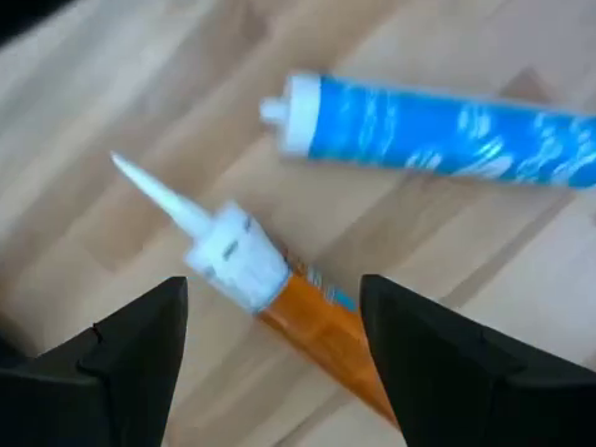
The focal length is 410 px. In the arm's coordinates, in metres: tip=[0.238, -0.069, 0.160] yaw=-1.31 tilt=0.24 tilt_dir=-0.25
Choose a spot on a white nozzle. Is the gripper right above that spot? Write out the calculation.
White nozzle: pixel (165, 202)
Where the gripper would land: (231, 227)
Gap right in the image ≈ -0.040 m
Gap up in the image ≈ 0.014 m
Image right, in the arm's axes = (cos(yaw), sin(yaw)) = (cos(-1.31), sin(-1.31)) = (0.258, -0.966)
Image up, in the arm's axes = (-sin(yaw), cos(yaw)) = (0.966, 0.258)
Move = gap right · image right + gap up · image up = -0.040 · (0.258, -0.966) + 0.014 · (0.966, 0.258) = (0.003, 0.042) m
Goal = tip + move = (0.238, -0.069) + (0.003, 0.042) = (0.241, -0.027) m
Length of the move = √(0.003² + 0.042²) = 0.042 m
Lined up (within 0.02 m)? 0.042 ≥ 0.02, so no
